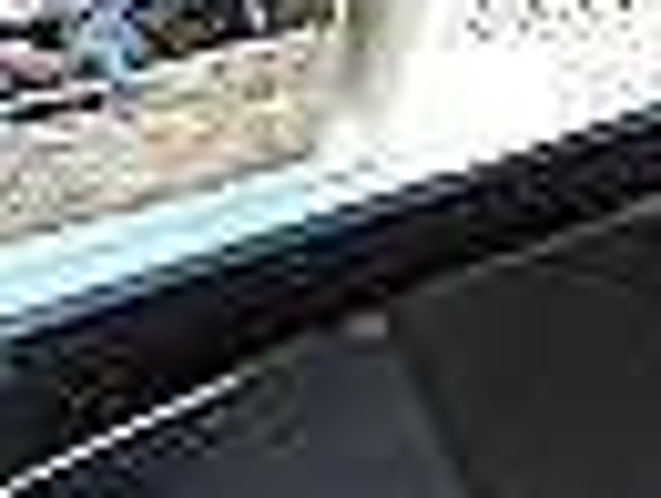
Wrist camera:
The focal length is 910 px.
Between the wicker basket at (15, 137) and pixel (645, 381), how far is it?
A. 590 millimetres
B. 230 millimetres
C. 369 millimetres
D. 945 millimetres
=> C. 369 millimetres
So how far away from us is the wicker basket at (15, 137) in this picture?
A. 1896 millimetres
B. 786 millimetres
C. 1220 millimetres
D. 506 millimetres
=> D. 506 millimetres
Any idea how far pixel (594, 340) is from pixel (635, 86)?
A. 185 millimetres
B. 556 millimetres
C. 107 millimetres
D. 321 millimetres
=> D. 321 millimetres
